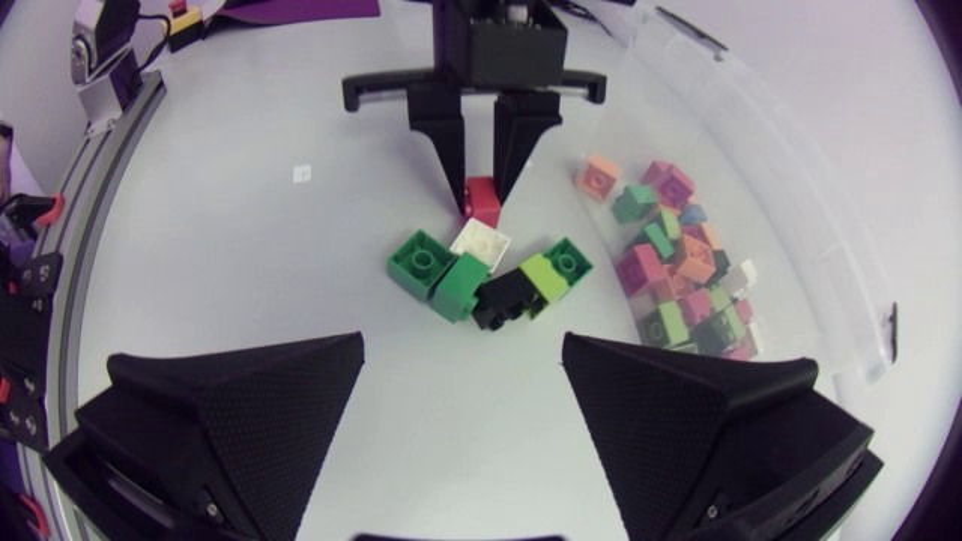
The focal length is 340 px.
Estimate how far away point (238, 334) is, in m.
0.178
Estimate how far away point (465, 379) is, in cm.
19.9
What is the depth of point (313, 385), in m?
0.071
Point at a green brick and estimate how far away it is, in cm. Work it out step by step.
Location: (418, 263)
Opposite edges: (402, 286), (435, 242)
Span in pixels = √((435 − 402)² + (286 − 242)²) = 55 px
True span ≈ 3.6 cm
Distance = focal length × true span / span in pixels = 340 × 3.6 / 55 = 22.3 cm
